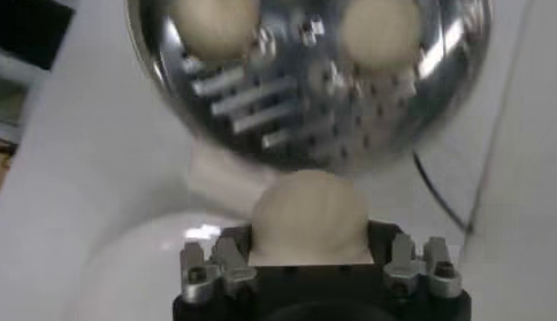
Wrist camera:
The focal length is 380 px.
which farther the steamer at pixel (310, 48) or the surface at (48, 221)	The surface at (48, 221)
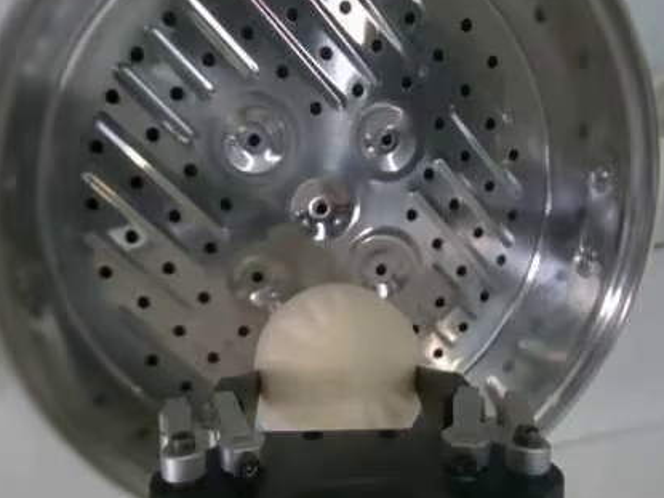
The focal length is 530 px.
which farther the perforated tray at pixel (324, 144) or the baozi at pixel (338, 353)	The perforated tray
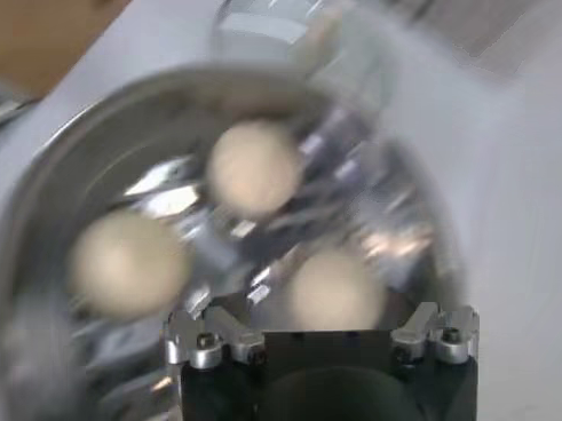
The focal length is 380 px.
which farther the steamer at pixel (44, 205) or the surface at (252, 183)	The surface at (252, 183)
